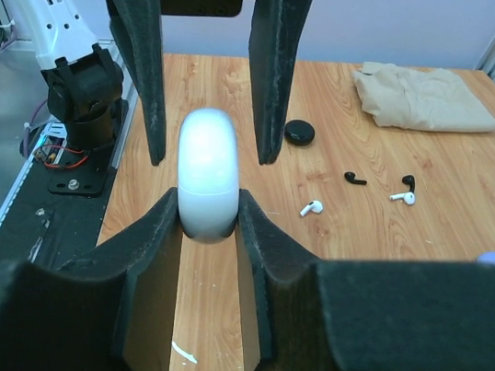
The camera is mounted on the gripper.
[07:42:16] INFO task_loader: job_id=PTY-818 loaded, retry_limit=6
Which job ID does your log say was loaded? PTY-818
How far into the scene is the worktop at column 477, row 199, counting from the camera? The camera sees the worktop at column 477, row 199 at a depth of 19.8 inches.
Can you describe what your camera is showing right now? A smooth white rounded object is between dark gripper fingers above a wooden table with small earbuds, a black round object and a folded beige cloth, and part of another robot arm is at the left.
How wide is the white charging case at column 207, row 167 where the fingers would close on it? To fit around the white charging case at column 207, row 167, the fingers should spread 0.8 inches.
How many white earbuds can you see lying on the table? There are two white earbuds on the table.
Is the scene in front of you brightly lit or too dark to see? Brightly lit
